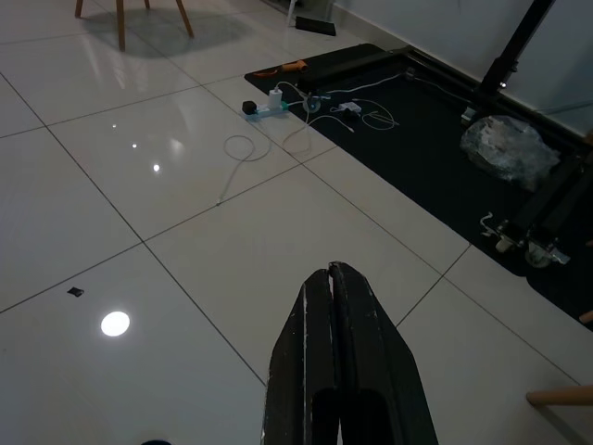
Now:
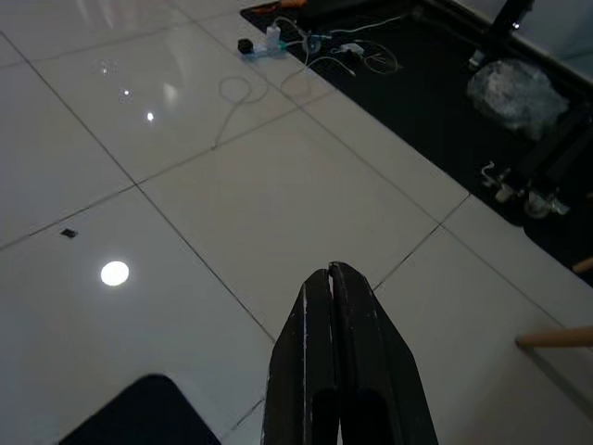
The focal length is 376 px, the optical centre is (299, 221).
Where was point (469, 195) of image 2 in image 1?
[469, 245]
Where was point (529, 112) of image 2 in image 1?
[522, 164]
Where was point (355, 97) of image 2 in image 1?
[354, 153]
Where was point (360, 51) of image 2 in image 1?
[358, 109]
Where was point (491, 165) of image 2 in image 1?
[489, 215]
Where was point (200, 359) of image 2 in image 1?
[203, 422]
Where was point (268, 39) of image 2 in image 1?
[270, 100]
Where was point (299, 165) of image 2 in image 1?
[302, 219]
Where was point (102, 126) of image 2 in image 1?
[112, 184]
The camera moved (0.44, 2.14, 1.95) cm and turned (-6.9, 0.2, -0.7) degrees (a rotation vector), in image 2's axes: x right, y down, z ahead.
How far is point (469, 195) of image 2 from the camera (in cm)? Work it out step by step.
Same point in image 1: (469, 245)
Lens distortion: small
Corrected for the turn = (469, 245) rotated by (6.9, -0.2, 0.7) degrees = (467, 202)
Disparity in y = 202 - 195 = 7 px, too small to triangulate
Depth by eye ≈ 110.8 cm
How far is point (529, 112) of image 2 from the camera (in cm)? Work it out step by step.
Same point in image 1: (522, 164)
Lens distortion: small
Corrected for the turn = (522, 164) rotated by (6.9, -0.2, 0.7) degrees = (527, 120)
Disparity in y = 120 - 112 = 8 px, too small to triangulate
Depth by eye ≈ 129.1 cm
